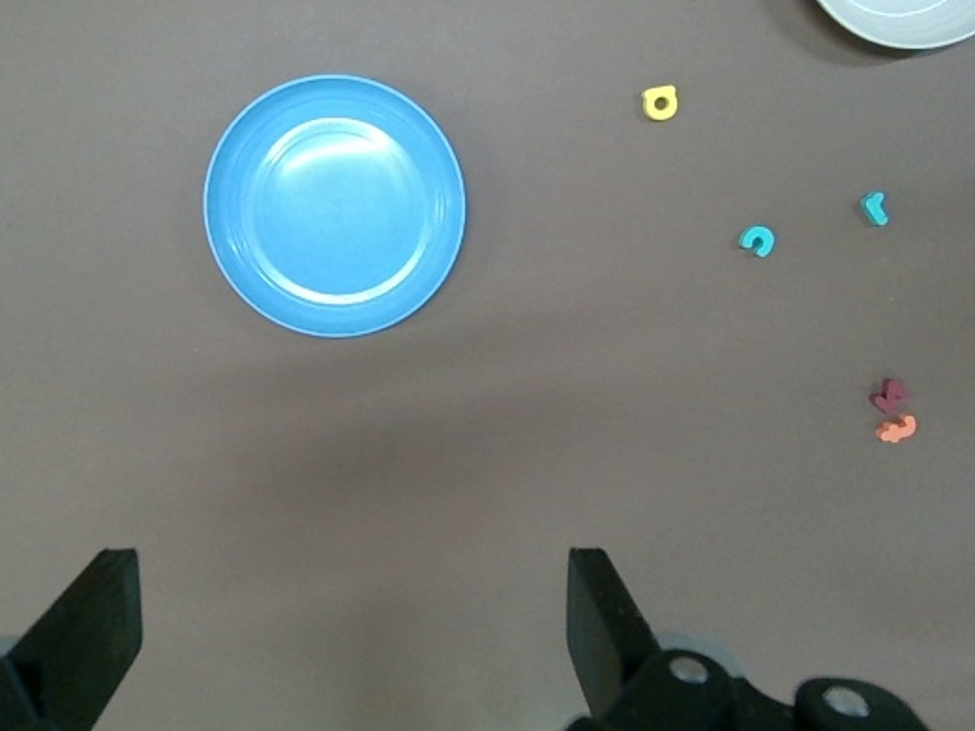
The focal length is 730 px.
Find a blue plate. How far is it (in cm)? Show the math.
Position in the image: (334, 197)
Endpoints: (334, 75), (334, 336)
Apparent size = 336 - 75 = 261 px
Real size ≈ 19.7 cm
Distance = focal length · real size / apparent size = 730 · 19.7 / 261 = 55.1 cm
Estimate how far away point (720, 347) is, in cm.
59.7
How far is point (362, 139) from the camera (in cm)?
55.6
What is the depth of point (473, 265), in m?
0.581
